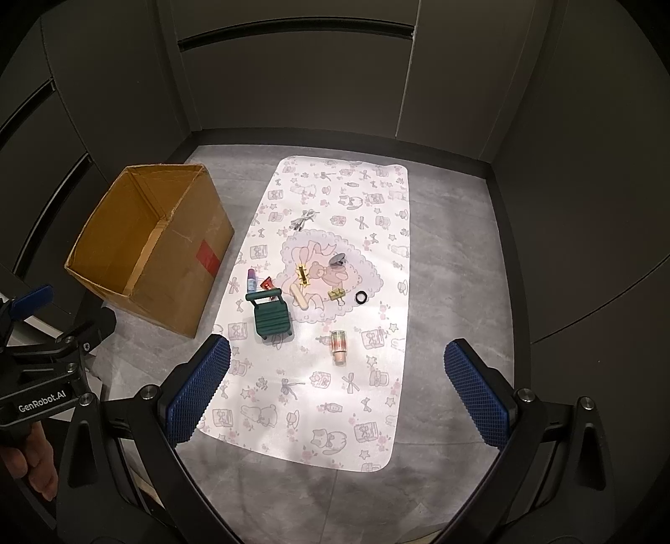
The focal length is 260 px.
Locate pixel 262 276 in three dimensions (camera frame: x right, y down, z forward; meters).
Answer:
(-0.161, 0.026, 0.548)

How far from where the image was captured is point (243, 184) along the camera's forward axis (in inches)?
27.31

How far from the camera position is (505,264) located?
56.7 centimetres

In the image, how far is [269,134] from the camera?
750 millimetres

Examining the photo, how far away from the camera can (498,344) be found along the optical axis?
47.3 centimetres

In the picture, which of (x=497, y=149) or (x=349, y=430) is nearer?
(x=349, y=430)

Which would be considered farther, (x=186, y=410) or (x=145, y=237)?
(x=145, y=237)

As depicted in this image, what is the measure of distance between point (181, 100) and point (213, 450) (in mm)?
951

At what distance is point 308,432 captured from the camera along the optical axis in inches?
15.44

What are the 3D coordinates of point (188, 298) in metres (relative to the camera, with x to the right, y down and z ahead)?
(-0.288, 0.066, 0.441)

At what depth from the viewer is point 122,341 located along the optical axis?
445 millimetres

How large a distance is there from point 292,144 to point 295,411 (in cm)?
76.3

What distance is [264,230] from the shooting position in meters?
0.61

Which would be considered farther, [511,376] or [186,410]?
[511,376]

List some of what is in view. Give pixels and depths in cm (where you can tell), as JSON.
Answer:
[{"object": "small dark green toy suitcase", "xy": [272, 318], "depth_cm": 46.3}, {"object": "red label", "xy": [208, 256], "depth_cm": 49.6}, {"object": "small gold binder clip", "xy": [336, 294], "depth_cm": 52.2}, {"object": "white patterned mat", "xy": [356, 410], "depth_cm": 41.6}, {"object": "small red packet", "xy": [267, 285]}, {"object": "grey floor", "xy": [452, 260], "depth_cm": 57.7}]

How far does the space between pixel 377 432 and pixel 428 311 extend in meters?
0.27

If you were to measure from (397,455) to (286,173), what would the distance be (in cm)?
75.7

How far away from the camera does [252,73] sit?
1.700 ft
